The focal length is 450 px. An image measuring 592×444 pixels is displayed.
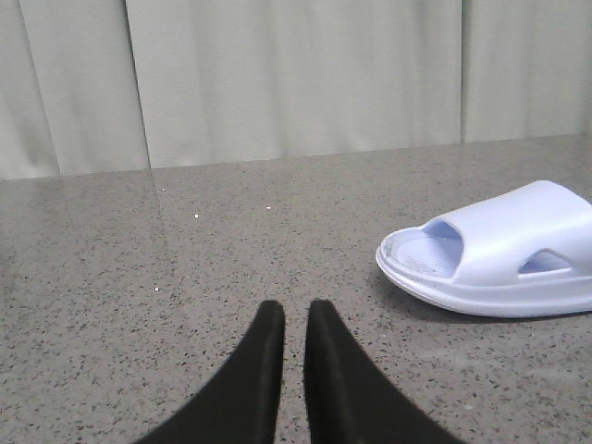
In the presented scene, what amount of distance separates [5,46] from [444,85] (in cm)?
55.6

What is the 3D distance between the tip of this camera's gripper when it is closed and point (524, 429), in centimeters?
14.2

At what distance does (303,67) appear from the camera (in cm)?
61.1

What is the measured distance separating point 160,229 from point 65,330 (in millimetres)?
148

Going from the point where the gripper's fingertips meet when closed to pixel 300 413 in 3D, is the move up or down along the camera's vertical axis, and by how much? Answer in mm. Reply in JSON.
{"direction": "down", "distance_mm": 65}

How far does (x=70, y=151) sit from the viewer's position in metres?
0.60

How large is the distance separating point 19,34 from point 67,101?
0.09 metres

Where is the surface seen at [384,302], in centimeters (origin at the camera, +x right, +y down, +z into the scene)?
(5.6, 6.3, 29.1)

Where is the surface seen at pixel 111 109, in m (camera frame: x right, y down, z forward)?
(-0.237, -0.120, 0.588)

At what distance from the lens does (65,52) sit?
0.55m

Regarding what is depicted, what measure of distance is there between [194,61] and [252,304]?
379 millimetres

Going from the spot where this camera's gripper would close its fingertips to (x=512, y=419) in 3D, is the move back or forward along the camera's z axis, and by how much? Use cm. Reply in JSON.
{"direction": "forward", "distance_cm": 8.6}

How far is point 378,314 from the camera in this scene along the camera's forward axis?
0.28 meters

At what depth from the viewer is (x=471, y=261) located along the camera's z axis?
26.1cm

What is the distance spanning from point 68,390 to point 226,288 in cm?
11.4

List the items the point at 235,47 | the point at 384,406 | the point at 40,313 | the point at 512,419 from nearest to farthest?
the point at 384,406
the point at 512,419
the point at 40,313
the point at 235,47

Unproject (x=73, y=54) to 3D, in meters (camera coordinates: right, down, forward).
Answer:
(-0.269, -0.180, 0.556)

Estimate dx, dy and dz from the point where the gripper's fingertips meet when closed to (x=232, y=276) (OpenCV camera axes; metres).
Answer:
(-0.047, 0.020, 0.219)

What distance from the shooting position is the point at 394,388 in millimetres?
77

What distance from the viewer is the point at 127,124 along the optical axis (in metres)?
0.60

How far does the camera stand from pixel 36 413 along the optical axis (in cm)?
22.3

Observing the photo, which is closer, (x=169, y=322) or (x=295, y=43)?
(x=169, y=322)

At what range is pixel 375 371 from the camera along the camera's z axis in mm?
81

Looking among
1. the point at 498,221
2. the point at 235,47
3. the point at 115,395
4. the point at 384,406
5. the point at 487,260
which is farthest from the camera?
the point at 235,47

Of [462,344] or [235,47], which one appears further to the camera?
[235,47]

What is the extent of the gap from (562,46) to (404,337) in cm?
56.2
